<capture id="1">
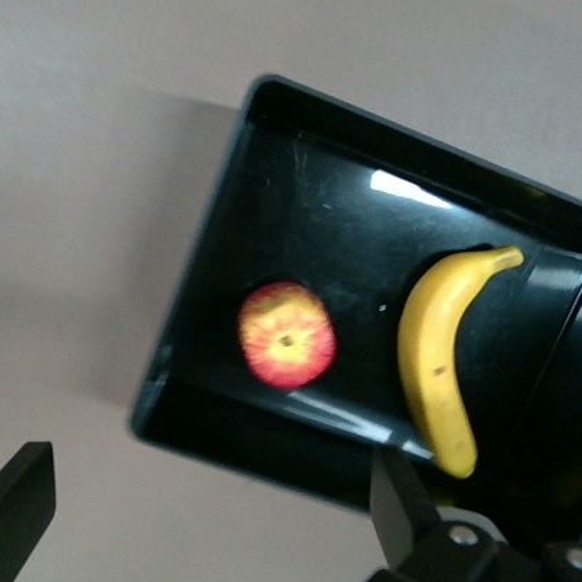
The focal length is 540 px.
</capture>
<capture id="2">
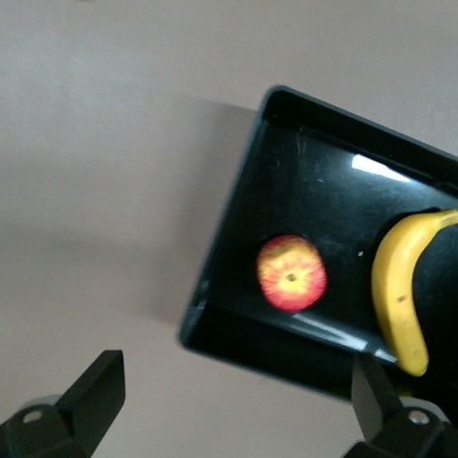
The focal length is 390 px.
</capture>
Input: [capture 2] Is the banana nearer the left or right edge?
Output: right
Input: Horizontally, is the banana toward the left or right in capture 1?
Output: right
